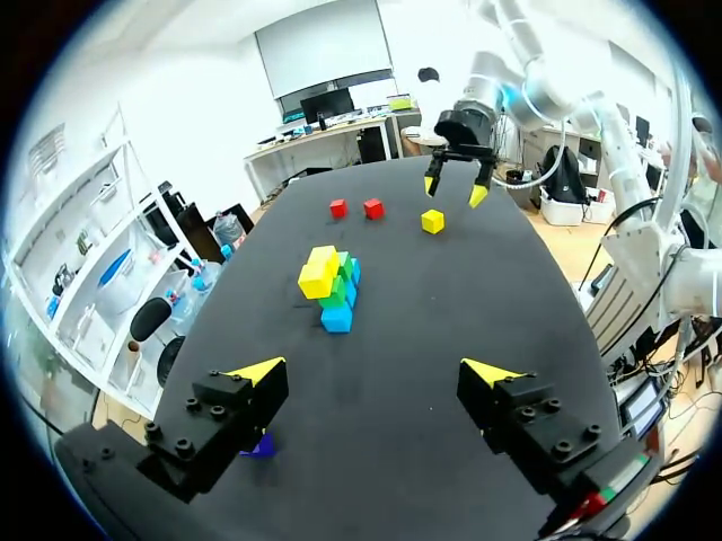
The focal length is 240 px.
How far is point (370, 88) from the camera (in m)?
2.288
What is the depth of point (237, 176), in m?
2.357
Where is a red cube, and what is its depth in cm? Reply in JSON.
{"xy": [375, 207], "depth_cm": 48.6}
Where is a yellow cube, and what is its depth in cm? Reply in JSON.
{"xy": [314, 278], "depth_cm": 26.2}
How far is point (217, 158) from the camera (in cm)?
201.0
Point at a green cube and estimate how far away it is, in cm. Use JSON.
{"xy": [334, 301], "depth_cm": 29.1}
